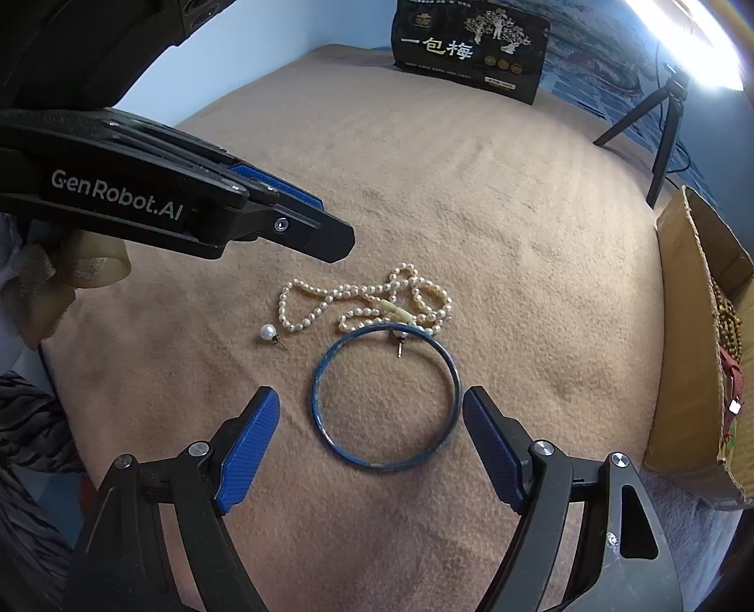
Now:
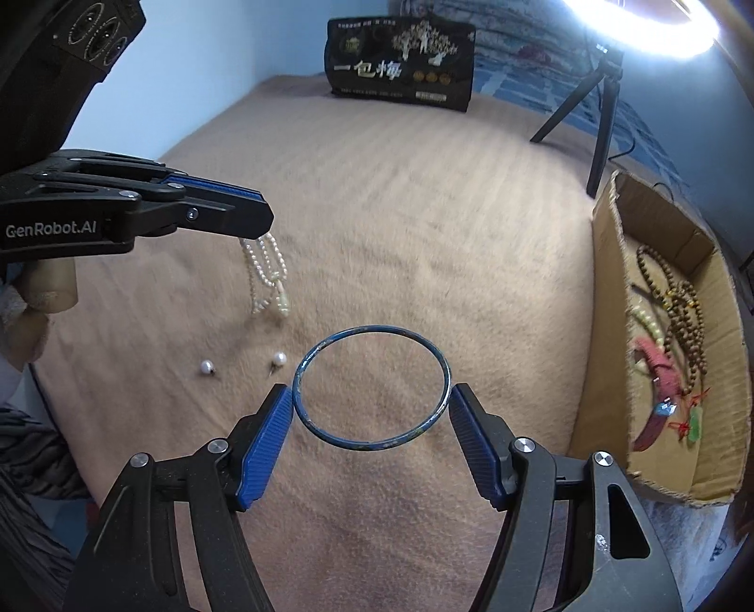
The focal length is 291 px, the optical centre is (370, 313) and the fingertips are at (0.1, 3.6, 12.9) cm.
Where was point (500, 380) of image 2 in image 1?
[600, 370]
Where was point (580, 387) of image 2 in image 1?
[658, 385]
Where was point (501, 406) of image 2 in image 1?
[599, 397]
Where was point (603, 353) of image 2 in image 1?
[683, 352]
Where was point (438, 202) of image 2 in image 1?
[527, 184]
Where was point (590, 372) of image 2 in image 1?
[666, 371]
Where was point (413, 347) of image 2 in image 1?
[525, 328]
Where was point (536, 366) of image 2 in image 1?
[627, 359]
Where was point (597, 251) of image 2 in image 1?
[666, 258]
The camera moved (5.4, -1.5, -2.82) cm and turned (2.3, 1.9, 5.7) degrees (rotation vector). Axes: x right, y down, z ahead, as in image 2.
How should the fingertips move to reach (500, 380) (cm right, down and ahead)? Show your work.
Same point in image 1: (600, 370)
Lens distortion: too large to triangulate
Depth ~ 15.8 cm
Right of the camera ~ 7.7 cm
Down from the camera ~ 4.0 cm
From the fingertips = (right, down, depth) - fingertips = (7.7, 4.0, 15.8) - (0.1, 3.6, 12.9) = (7.6, 0.4, 2.9) cm
Would the fingertips close on that exact spot? no
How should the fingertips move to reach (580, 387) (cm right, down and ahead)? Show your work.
Same point in image 1: (658, 385)
Lens distortion: too large to triangulate
Depth ~ 14.8 cm
Right of the camera ~ 13.6 cm
Down from the camera ~ 4.9 cm
From the fingertips = (right, down, depth) - fingertips = (13.6, 4.9, 14.8) - (0.1, 3.6, 12.9) = (13.5, 1.3, 1.9) cm
Would the fingertips close on that exact spot? no
